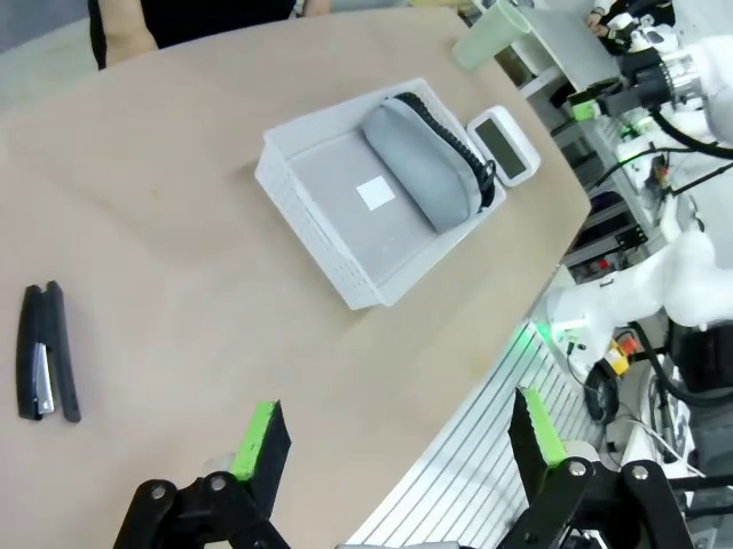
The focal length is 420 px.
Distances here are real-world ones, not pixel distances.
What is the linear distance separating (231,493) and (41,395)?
28.9cm

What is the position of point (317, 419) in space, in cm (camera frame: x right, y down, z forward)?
(-5.0, 14.1, 41.0)

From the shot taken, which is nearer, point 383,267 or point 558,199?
point 383,267

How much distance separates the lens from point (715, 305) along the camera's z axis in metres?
0.53

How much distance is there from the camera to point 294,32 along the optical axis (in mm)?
551

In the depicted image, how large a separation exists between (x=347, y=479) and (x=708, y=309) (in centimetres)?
63.8

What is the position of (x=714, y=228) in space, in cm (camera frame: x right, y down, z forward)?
(278.1, -42.5, 248.6)

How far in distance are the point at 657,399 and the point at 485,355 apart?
72.7 cm

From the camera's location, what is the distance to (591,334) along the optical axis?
2.670 ft

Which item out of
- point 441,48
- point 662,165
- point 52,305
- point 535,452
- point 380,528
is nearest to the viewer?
point 535,452

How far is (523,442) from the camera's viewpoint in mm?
120

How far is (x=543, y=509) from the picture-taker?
3.14 inches

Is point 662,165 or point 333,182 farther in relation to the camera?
point 662,165

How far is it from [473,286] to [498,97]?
46.8 cm

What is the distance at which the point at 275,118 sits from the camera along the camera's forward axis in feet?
1.60

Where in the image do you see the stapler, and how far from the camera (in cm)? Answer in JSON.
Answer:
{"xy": [45, 366], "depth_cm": 27.0}

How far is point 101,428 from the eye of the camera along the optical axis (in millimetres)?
299

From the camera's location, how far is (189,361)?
360 mm
